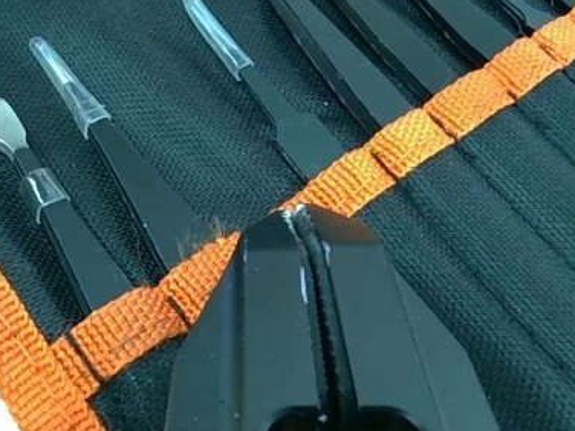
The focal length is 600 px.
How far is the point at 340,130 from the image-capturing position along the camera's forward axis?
0.121 meters

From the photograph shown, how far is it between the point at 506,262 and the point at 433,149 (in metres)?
0.025

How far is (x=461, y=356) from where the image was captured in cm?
6.8

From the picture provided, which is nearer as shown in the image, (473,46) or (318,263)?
(318,263)

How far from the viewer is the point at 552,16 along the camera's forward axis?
13.9 cm

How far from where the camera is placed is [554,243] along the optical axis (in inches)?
4.43

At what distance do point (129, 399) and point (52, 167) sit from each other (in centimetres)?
4.6

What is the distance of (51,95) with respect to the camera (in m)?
0.118

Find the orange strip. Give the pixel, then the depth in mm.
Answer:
(422, 136), 118 mm

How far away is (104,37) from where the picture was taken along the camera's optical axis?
12.6cm

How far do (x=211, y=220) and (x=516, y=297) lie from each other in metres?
0.054

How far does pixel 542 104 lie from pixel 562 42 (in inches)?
0.73

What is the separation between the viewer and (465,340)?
10.3 cm

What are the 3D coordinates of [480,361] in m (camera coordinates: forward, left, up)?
(0.102, -0.031, -0.023)

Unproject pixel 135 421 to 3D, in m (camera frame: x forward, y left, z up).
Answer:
(0.094, 0.024, -0.032)

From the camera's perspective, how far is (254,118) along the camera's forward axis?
0.122m

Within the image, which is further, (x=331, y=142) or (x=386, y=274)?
(x=331, y=142)
